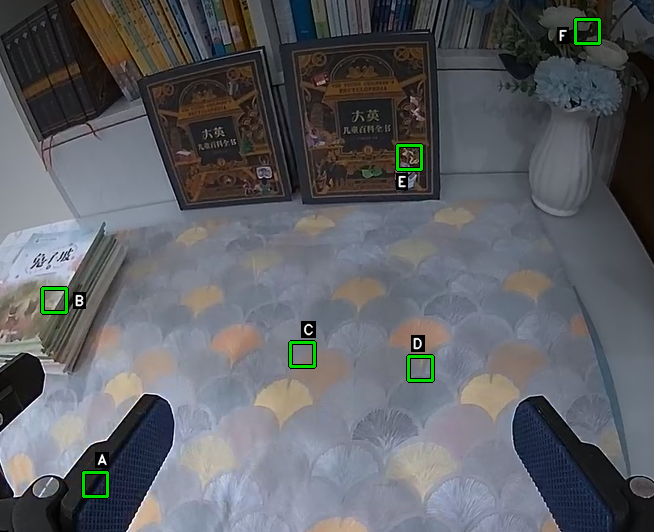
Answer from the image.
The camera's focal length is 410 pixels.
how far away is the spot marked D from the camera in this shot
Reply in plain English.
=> That's 35.9cm.
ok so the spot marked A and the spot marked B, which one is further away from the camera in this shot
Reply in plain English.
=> That's the spot marked B.
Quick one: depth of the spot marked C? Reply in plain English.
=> Depth: 39.4cm.
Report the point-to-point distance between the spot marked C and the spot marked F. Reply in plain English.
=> 48.9cm or so.
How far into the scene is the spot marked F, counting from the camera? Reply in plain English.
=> I'd say 34.5cm.
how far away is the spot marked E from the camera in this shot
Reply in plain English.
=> Approximately 51.6cm.
